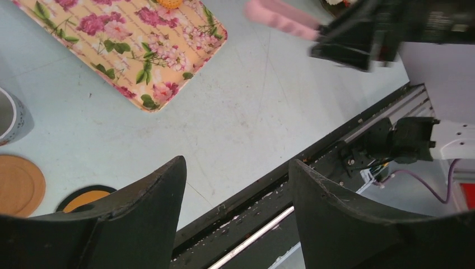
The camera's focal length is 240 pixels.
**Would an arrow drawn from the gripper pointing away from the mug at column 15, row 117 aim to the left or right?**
right

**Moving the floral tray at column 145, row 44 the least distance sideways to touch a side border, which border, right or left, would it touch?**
left

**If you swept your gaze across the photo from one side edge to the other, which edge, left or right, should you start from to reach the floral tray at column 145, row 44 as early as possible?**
left

